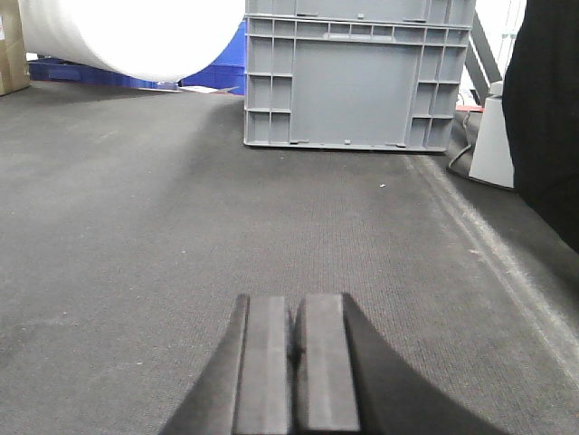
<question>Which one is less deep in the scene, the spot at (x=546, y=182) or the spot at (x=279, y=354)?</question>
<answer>The spot at (x=279, y=354).</answer>
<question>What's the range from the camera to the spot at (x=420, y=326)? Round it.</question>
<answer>0.37 metres.</answer>
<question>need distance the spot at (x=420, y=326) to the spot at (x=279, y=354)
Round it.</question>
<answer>0.31 metres.</answer>
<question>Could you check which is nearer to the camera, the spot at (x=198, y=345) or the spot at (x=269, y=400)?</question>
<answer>The spot at (x=269, y=400).</answer>
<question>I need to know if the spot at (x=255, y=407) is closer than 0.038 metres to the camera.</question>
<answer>No.</answer>
